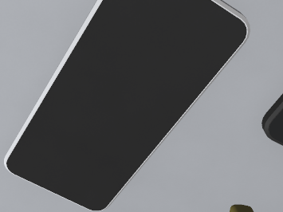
What is the distance between the camera and the spot at pixel 155,165 (inches)? Just the number. 9.5
Next, the distance between the spot at pixel 1,29 and the phone @ 125,82. [inches] Just the number. 2.7
Report the depth value at the phone @ 125,82. [inches] Just the number. 8.0
What's the z-distance of the spot at pixel 147,12 from the camera (inches)? Just the number. 7.3
